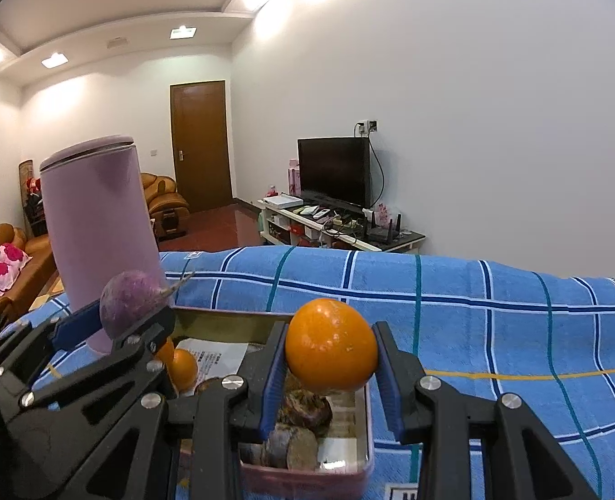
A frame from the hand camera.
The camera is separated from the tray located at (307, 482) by 0.111 m.
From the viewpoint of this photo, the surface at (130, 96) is 3.036 m away.
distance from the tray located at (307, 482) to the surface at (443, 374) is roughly 0.160 m
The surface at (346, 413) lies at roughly 0.191 m from the camera.
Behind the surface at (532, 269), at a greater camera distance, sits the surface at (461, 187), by 0.265 m.
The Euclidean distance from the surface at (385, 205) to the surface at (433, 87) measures 0.803 m.
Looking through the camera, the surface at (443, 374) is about 0.211 m away.
